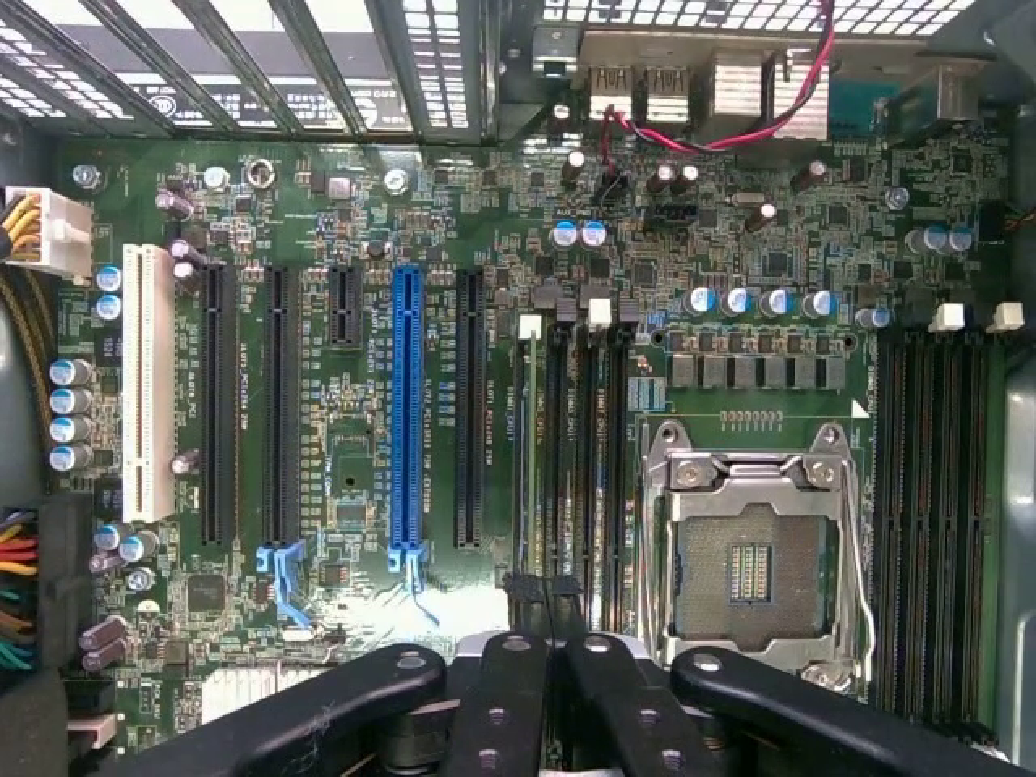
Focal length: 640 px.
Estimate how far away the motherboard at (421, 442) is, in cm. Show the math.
True size ≈ 30.2 cm
Edge pixels: (89, 446), (982, 437)
Size in the image = √((982 - 89)² + (446 - 437)²) = 893 px
Depth = focal length × true size / size in the image = 640 × 30.2 / 893 = 21.6 cm
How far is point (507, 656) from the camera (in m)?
0.10
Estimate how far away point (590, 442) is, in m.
0.21
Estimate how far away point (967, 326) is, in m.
0.20
